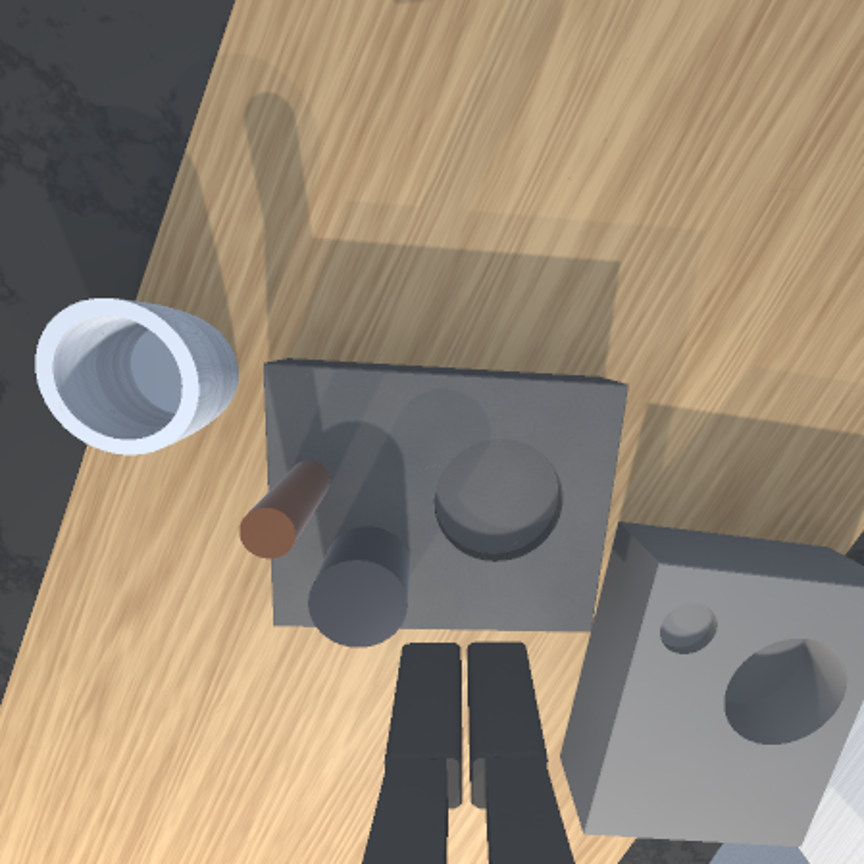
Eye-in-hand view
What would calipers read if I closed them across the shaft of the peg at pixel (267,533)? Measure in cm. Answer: 1.3
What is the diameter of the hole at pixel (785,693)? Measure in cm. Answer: 4.6
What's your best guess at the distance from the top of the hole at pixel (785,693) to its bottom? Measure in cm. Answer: 2.1
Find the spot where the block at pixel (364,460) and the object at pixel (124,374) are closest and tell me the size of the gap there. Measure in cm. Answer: 1.5
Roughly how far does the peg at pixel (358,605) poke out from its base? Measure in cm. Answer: 2.5
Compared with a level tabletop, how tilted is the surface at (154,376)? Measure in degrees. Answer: 0
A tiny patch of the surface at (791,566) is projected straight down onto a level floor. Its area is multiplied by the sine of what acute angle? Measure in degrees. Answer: 0
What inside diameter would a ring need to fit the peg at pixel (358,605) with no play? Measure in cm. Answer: 2.9
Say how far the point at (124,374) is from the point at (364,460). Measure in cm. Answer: 8.8
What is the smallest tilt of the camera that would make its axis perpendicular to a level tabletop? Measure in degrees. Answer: 12
